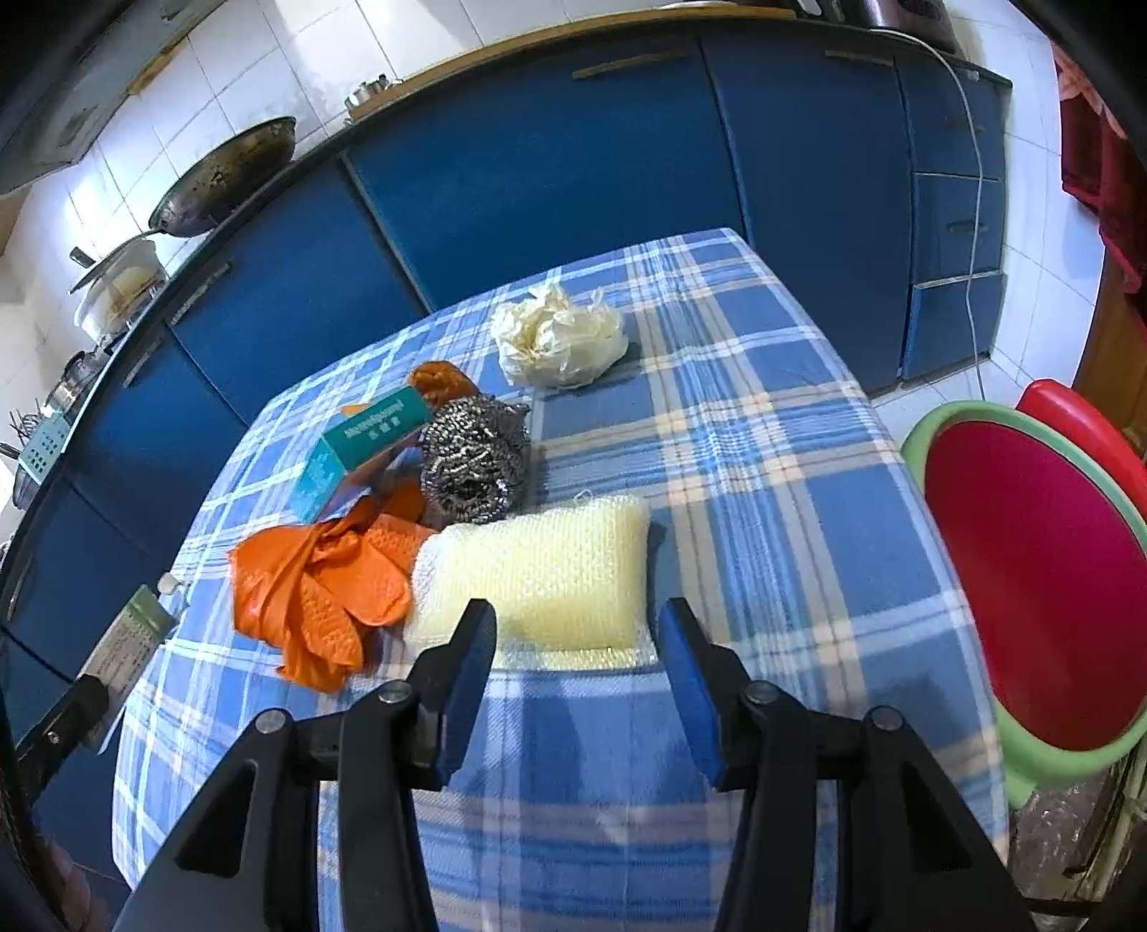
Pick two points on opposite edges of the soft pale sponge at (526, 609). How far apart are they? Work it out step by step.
Physical size: about 5.1 cm
Edges: (523, 515), (529, 668)
Size in pixels = sqrt((529 - 523)^2 + (668 - 515)^2) = 153 px
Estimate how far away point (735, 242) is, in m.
0.28
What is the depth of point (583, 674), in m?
0.13
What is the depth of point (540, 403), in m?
0.23
